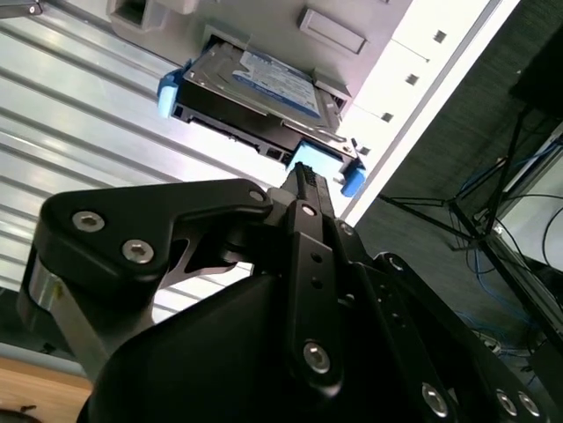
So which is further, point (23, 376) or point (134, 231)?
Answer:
point (23, 376)
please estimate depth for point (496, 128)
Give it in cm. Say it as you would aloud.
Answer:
one hundred fifteen centimetres
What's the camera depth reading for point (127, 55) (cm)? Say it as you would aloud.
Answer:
thirty-one centimetres
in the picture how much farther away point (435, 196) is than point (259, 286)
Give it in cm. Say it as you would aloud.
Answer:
one hundred twenty-one centimetres
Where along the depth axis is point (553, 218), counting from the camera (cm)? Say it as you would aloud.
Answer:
one hundred twenty centimetres
